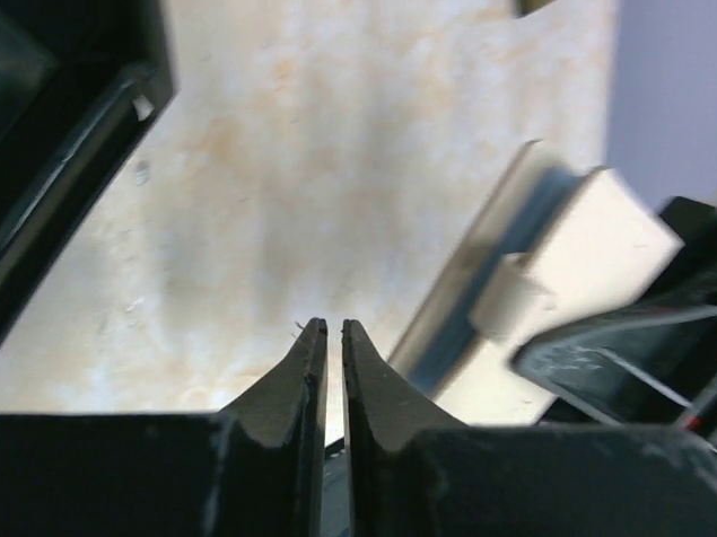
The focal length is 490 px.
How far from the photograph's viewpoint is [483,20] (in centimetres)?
36.0

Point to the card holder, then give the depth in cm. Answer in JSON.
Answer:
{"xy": [570, 239], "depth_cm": 15.9}

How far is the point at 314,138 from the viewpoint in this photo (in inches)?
9.82

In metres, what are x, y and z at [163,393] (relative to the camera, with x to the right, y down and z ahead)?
(-0.084, 0.053, 0.203)

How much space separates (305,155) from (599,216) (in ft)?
0.464

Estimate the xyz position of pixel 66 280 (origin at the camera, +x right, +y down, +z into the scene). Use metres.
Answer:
(-0.105, 0.004, 0.168)

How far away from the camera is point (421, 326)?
6.86 inches

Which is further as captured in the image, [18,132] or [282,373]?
[18,132]

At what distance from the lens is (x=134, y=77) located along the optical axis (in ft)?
0.447

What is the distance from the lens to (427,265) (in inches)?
13.62

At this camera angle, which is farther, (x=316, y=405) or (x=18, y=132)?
(x=18, y=132)

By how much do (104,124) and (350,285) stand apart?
0.176 m

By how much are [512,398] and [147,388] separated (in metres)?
0.147

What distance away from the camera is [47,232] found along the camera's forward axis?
129 mm

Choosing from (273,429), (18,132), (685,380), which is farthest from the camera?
(685,380)

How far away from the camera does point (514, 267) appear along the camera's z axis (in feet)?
0.512

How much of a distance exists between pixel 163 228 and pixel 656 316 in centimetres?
19.4

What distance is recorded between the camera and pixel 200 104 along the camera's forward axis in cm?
19.9
